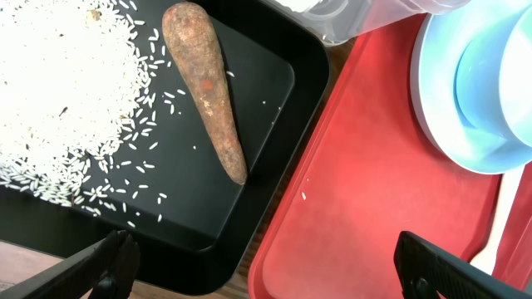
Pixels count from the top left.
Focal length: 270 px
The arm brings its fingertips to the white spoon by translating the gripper 22.6 cm right, 14.9 cm down and 12.7 cm forward.
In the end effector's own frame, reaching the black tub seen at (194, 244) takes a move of 5.5 cm left, 8.6 cm down and 8.5 cm forward.
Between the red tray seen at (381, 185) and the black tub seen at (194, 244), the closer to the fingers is the black tub.
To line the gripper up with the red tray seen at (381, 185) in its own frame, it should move 10.5 cm right and 6.4 cm down.
